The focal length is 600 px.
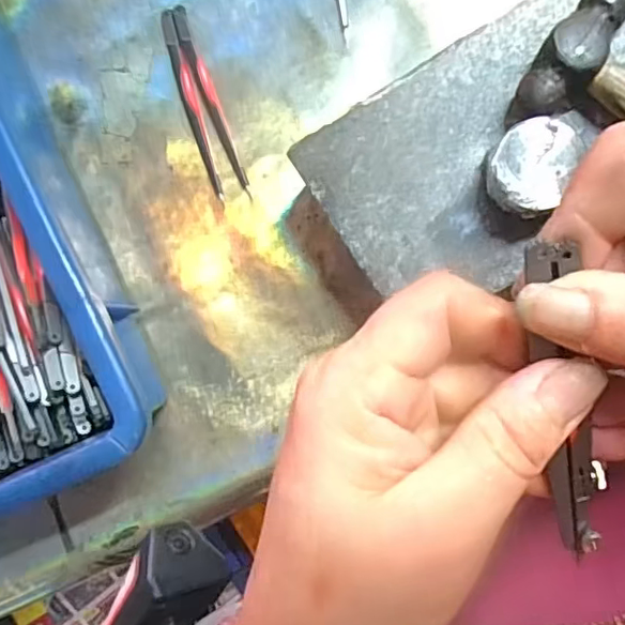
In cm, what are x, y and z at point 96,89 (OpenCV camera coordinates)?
(-11.9, -12.4, 33.2)

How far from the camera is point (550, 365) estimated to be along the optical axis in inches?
6.03

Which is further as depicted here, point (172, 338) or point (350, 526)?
point (172, 338)

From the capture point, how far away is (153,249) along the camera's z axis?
33.2cm

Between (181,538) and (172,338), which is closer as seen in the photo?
(181,538)

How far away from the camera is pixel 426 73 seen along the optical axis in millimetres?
246

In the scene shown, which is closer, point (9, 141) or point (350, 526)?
point (350, 526)

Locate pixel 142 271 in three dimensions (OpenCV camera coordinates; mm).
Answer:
(-93, -23, 332)

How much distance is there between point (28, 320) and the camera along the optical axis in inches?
11.17

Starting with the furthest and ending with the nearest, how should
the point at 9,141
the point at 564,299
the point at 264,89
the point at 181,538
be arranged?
the point at 264,89 → the point at 9,141 → the point at 181,538 → the point at 564,299

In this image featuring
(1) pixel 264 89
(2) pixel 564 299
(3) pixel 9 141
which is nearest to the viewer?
(2) pixel 564 299

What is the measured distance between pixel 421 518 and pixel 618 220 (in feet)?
0.28

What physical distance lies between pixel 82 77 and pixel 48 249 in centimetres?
12.8

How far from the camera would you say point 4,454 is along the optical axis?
0.30m

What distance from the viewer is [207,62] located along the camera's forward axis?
319mm

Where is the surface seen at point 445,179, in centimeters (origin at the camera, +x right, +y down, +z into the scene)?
(5.5, -5.5, 24.7)

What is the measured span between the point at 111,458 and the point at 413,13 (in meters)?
0.26

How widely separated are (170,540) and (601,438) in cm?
15.9

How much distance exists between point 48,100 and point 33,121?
0.01m

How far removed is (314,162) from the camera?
0.26 m

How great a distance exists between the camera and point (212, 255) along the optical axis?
32.6 cm

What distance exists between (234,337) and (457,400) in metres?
0.17

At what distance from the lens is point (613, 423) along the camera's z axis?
0.559 feet
